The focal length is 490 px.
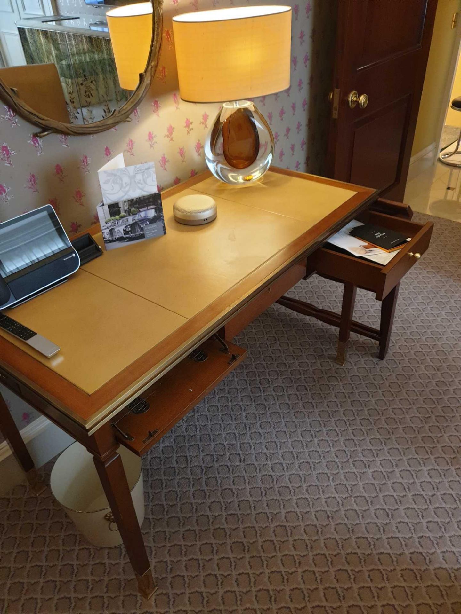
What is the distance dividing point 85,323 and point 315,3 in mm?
1771

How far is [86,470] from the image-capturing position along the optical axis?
4.83 feet

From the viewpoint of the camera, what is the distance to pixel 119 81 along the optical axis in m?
1.47

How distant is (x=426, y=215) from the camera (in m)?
3.16

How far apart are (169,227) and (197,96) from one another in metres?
0.40

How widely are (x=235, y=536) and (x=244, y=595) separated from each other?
0.17 metres

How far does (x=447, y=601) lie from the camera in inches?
51.4

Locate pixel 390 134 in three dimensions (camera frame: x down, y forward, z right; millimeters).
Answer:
(-940, 2682, 869)

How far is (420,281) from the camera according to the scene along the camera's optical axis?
2.53 m

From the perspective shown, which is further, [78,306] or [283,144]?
[283,144]

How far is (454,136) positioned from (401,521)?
4.03 meters

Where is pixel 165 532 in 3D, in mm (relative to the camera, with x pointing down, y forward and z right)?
(682, 1493, -195)

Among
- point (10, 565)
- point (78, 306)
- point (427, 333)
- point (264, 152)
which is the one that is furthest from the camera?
point (427, 333)

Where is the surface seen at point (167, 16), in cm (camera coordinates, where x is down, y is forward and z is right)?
(-91, 155, -20)

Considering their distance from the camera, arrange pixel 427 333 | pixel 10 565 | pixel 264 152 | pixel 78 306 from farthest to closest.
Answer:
pixel 427 333
pixel 264 152
pixel 10 565
pixel 78 306

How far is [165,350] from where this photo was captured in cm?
104

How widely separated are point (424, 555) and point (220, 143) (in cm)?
142

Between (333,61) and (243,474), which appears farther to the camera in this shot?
(333,61)

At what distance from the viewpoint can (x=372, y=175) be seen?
2688 millimetres

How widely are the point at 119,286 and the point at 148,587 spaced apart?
0.81 metres

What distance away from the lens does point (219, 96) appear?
1.46 metres

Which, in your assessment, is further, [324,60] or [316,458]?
[324,60]

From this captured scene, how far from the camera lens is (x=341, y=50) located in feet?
6.73
